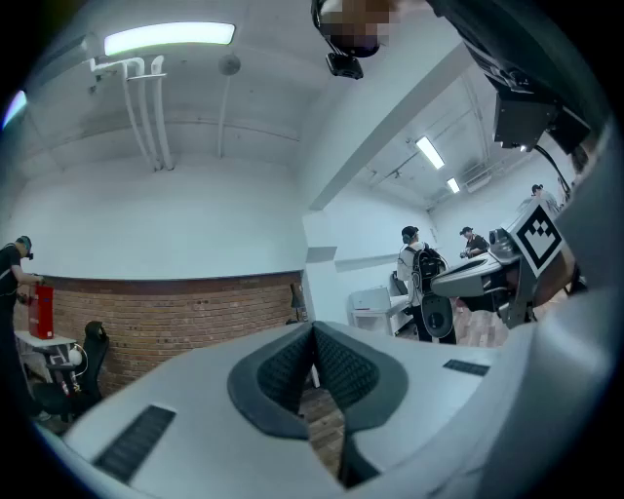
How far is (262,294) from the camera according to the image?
1.544 m

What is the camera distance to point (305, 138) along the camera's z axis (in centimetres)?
182.1

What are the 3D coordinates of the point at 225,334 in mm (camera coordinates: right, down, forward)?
(-866, 866, 1213)

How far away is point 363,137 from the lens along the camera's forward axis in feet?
3.351

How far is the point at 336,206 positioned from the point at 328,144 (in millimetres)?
1179

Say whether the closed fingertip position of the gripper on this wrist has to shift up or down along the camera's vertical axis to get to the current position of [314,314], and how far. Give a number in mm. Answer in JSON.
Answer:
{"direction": "down", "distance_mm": 690}

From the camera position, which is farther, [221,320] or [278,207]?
[278,207]

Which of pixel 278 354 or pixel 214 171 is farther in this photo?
pixel 214 171

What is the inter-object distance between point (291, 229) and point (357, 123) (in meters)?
1.365

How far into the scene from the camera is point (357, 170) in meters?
1.350

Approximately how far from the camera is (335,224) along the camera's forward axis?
2.301 metres

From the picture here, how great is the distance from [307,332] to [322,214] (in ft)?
6.217

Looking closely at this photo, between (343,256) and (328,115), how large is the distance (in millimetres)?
1841

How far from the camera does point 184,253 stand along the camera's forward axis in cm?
117.2

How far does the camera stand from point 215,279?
1363mm

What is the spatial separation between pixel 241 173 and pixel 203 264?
1.319 meters

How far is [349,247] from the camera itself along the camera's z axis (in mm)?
2249

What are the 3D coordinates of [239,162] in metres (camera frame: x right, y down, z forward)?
(-1.081, -1.256, 1.858)

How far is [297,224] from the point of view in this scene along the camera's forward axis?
1.806 metres

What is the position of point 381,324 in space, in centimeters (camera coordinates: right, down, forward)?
(117.3, 131.1, 222.9)

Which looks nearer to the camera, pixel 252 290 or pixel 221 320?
pixel 221 320

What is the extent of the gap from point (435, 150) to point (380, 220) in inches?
71.90

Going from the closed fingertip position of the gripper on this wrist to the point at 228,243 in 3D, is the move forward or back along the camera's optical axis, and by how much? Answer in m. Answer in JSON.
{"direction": "forward", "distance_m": 1.316}

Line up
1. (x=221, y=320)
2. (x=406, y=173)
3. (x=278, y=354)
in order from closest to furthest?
(x=278, y=354) → (x=221, y=320) → (x=406, y=173)

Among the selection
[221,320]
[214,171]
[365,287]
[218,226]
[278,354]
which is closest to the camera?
[278,354]

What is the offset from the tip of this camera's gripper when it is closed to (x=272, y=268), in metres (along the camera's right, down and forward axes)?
(-0.450, 0.175, 1.456)

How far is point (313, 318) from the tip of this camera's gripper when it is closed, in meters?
1.647
